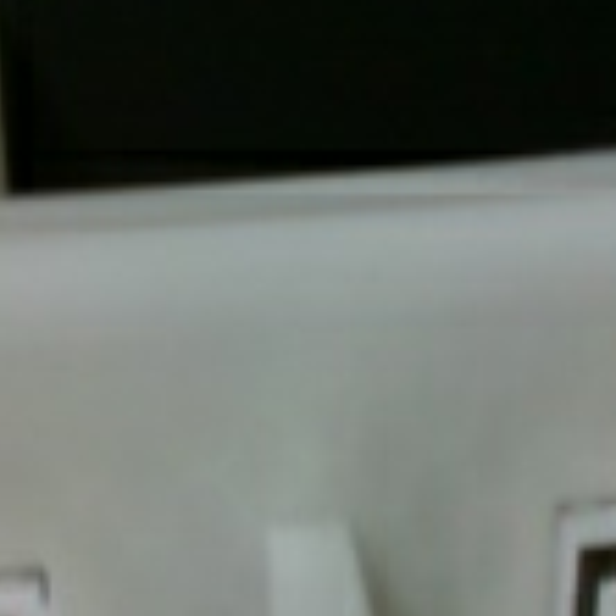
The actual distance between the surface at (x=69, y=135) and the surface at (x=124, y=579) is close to 0.04 metres.
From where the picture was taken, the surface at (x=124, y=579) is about 0.10 metres away.
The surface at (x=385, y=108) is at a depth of 0.13 metres.
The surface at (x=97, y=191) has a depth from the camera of 0.13 metres.
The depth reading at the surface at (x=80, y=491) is 0.10 metres.
